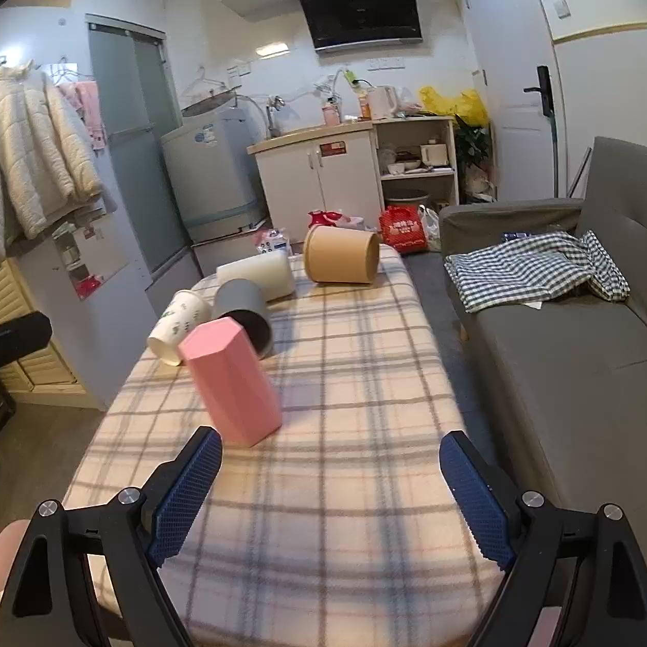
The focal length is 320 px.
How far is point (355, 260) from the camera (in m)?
0.412
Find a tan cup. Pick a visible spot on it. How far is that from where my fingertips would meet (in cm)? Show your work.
Where the fingertips would meet: pixel (335, 433), depth ≈ 12.9 cm
Tan cup: pixel (336, 254), depth ≈ 41.7 cm
Ahead = object depth - fingertip depth = 41.7 - 12.9 = 28.8 cm
Right of the fingertips ≈ 0.4 cm
Down from the fingertips ≈ -16.0 cm
Distance = √(ahead² + right² + down²) = √(28.8² + 0.4² + (-16.0)²) = 32.9 cm
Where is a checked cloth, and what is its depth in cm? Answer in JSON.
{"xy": [330, 547], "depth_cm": 17.8}
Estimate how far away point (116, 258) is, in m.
1.241
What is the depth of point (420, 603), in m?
0.135
